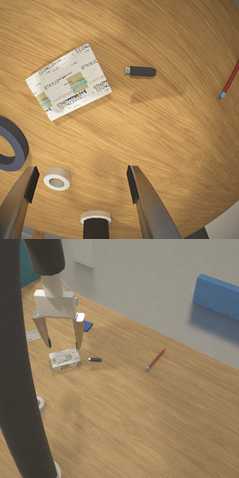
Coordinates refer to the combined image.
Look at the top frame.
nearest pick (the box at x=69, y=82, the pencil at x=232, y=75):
box
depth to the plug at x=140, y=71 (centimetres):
18.4
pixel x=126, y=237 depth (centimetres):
51.4
